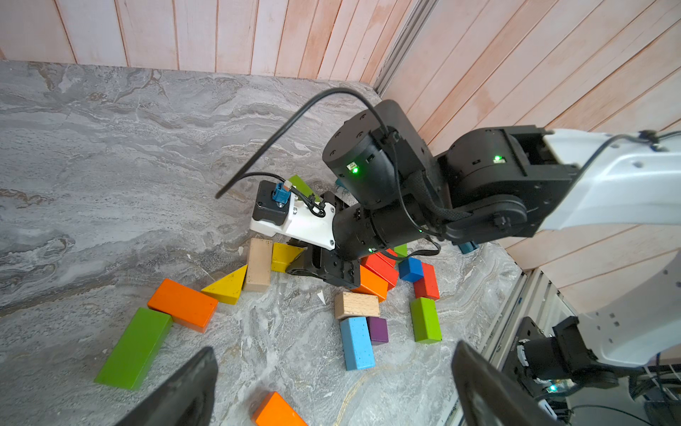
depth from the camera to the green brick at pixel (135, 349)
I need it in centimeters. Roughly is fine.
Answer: 22 centimeters
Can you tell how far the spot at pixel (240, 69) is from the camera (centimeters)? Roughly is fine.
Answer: 52 centimeters
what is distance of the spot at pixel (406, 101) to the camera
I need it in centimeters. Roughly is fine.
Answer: 80 centimeters
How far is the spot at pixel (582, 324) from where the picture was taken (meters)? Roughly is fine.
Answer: 0.37 meters
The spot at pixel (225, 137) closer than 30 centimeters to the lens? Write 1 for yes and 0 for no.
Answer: 0
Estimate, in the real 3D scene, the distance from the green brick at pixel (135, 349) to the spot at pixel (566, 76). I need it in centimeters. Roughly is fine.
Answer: 87 centimeters
